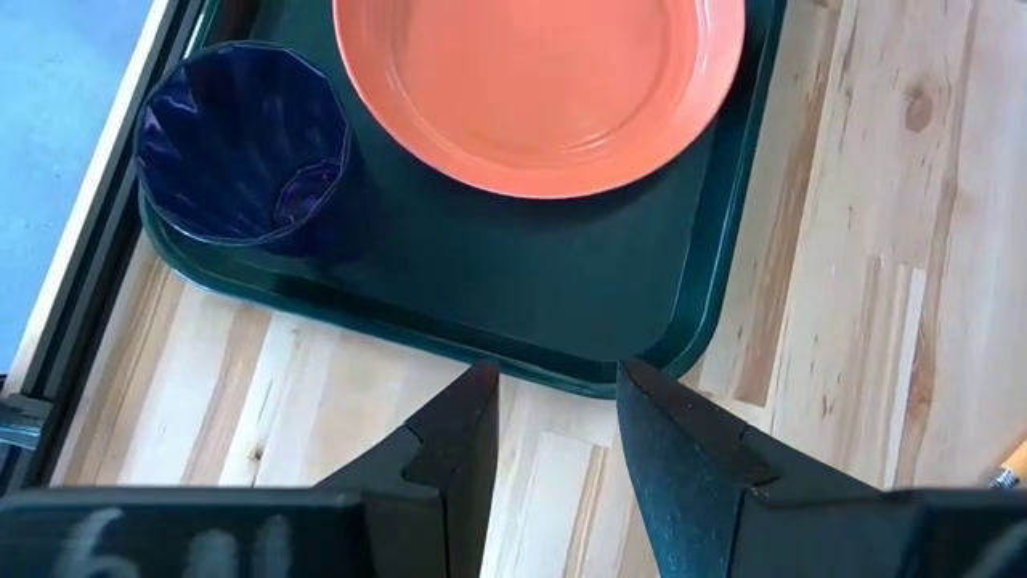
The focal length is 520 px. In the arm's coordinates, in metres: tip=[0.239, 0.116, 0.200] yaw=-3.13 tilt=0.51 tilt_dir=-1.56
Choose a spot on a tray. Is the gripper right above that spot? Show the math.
Tray: at (568, 286)
Spot straight below the gripper: (536, 381)
Gap right in the picture ~ 0.021 m
Gap up in the picture ~ 0.058 m
Picture right, in the arm's axes = (cos(yaw), sin(yaw)) = (cos(-3.13), sin(-3.13)) = (-1.000, -0.012)
Picture up, in the arm's axes = (-sin(yaw), cos(yaw)) = (0.012, -1.000)
Move = gap right * picture right + gap up * picture up = 0.021 * (-1.000, -0.012) + 0.058 * (0.012, -1.000) = (-0.020, -0.058) m
Goal = tip + move = (0.239, 0.116) + (-0.020, -0.058) = (0.219, 0.058) m
Length of the move = sqrt((-0.020)**2 + (-0.058)**2) = 0.061 m
Lined up (within 0.02 m)? 0.061 >= 0.02, so no
